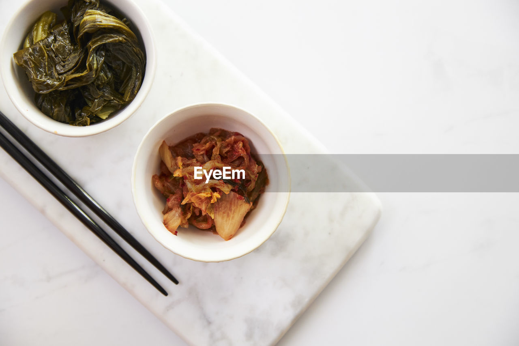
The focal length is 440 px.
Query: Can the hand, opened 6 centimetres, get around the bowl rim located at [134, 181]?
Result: no
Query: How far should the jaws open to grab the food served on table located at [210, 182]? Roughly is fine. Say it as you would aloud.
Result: seven centimetres
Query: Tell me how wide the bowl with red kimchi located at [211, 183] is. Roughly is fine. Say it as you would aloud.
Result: eleven centimetres
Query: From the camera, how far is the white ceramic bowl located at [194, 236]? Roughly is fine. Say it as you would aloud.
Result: thirty centimetres
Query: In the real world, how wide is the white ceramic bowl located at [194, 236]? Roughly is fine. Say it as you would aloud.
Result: ten centimetres
